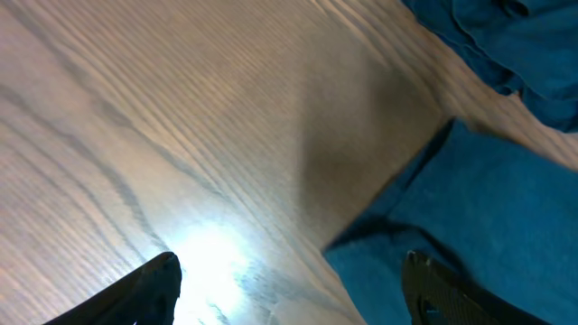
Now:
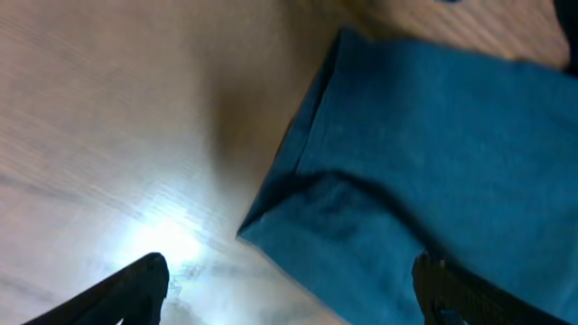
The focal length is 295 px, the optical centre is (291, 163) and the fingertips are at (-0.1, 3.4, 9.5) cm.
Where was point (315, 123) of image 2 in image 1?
[413, 184]
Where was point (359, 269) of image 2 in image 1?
out of view
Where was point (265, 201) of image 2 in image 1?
[354, 232]
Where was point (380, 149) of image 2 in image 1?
[464, 224]
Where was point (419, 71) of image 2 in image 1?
[516, 171]
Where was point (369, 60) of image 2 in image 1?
[473, 149]
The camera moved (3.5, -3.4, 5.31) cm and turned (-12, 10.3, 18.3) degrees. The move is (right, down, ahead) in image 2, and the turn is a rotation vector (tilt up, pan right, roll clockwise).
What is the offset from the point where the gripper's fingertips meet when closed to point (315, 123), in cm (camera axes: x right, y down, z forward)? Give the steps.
In image 1: (413, 184)
Lens distortion: small
Without the rotation = (413, 184) rotated by (12, -10.3, -18.3) degrees = (348, 93)
Parallax in x = 348 - 315 = 33 px
Pixels from centre = 348 - 291 = 57 px
Depth = (focal length * move right - pixels from centre * move ahead) / parallax = (295 * 3.5 - 57 * 5.31) / 33 = (1032.5 - 302.67) / 33 = 729.83 / 33 = 22.1 cm
Right of the camera = (x - centre x) * depth / focal length = (315 - 291) * 22.1 / 295 = 1.8 cm
Down from the camera = (y - centre y) * depth / focal length = (123 - 163) * 22.1 / 295 = -3.0 cm
Offset = (right, down, depth) - fingertips = (1.8, -3.0, 22.1) - (-0.1, 3.4, 9.5) = (1.9, -6.4, 12.6) cm
Between the fingers? no
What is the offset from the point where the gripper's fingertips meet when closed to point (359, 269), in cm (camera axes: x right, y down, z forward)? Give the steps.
In image 1: out of view, so can't triangulate
Depth ~ 23.0 cm
Right of the camera ~ 5.4 cm
Down from the camera ~ 8.4 cm
Offset = (right, down, depth) - fingertips = (5.4, 8.4, 23.0) - (-0.1, 3.4, 9.5) = (5.5, 5.0, 13.5) cm
Between the fingers? no
